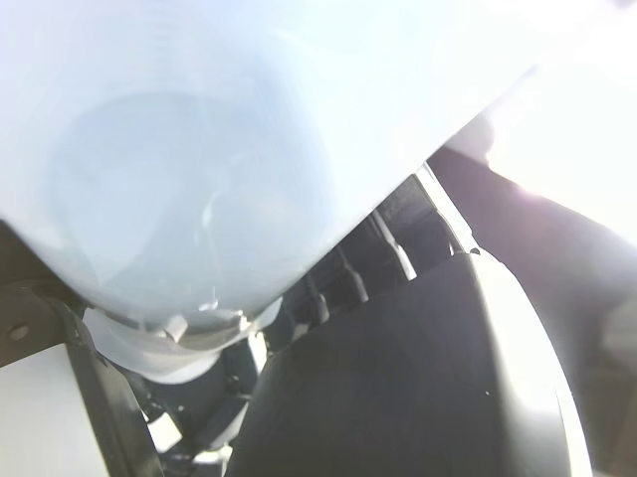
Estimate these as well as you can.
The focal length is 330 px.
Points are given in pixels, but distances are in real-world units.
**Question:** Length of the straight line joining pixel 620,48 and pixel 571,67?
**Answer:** 4.1 cm

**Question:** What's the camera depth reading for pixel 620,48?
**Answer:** 30.1 cm

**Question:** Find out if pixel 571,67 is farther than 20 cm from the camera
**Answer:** yes

